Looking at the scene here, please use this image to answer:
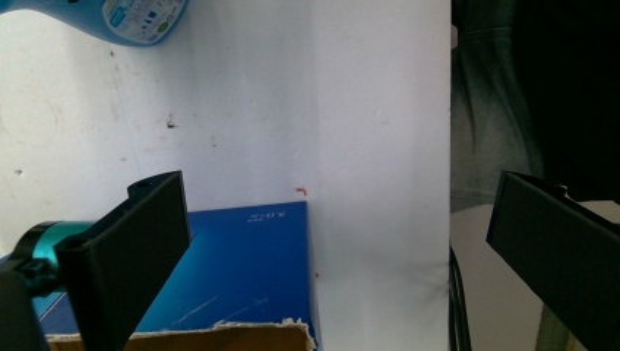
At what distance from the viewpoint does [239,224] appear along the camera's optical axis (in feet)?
0.897

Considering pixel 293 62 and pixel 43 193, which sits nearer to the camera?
pixel 293 62

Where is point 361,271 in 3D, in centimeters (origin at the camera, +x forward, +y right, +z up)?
(33.6, 5.5, -10.1)

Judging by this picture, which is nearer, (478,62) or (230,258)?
(230,258)

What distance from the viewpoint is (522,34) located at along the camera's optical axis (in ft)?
1.182

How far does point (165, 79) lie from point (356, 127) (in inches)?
6.88

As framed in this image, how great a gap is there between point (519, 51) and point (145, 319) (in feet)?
1.458

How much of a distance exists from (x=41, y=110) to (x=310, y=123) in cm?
24.2

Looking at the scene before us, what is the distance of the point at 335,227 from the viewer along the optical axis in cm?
32.1

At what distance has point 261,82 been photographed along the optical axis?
11.05 inches

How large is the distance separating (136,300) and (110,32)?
7.97 inches

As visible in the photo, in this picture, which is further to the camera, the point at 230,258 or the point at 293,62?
the point at 293,62

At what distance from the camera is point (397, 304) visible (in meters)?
0.349

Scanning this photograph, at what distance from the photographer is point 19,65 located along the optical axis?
0.892 feet

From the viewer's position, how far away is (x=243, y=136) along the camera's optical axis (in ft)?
0.963

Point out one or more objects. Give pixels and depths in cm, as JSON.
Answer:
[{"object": "box", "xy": [242, 269], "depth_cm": 20.6}]

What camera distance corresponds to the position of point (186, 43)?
0.270 meters

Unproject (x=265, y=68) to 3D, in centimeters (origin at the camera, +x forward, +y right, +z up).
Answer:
(27.7, -3.9, 9.4)
